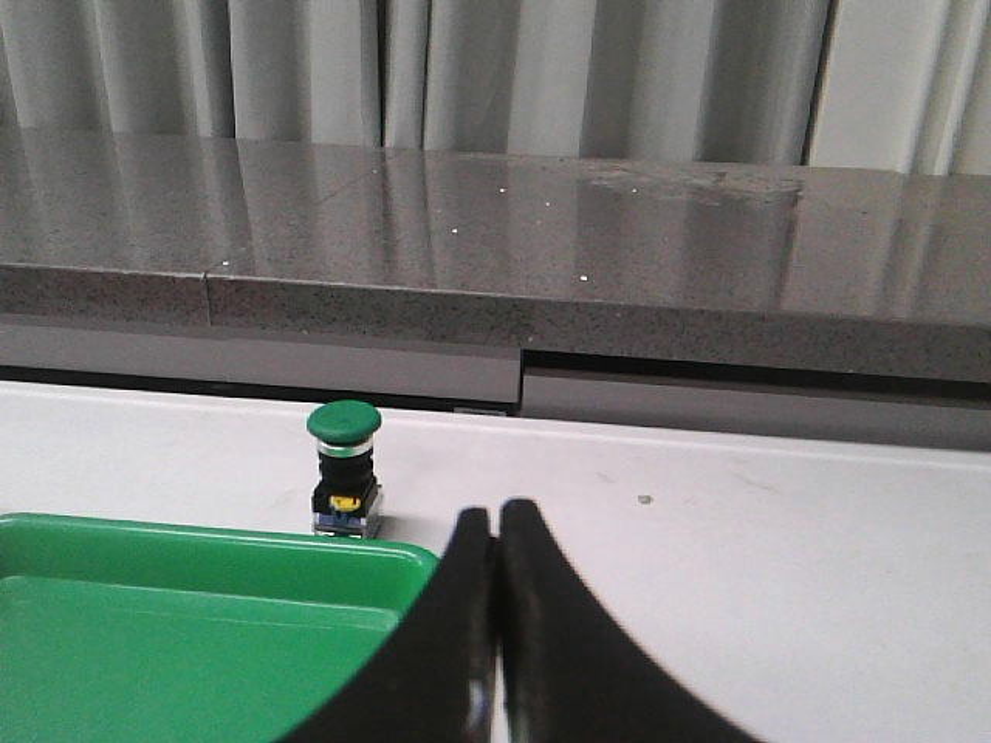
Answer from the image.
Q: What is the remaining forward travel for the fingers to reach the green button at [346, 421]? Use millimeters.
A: 260 millimeters
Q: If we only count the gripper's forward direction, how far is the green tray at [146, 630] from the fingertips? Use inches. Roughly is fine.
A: 8 inches
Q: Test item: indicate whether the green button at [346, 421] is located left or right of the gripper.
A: left
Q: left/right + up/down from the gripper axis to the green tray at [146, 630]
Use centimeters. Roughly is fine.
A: left by 17 centimeters / down by 18 centimeters
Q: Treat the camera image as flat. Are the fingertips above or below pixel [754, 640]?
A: above
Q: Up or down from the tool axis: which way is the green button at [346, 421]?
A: down
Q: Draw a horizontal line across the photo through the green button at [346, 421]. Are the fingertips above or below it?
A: below
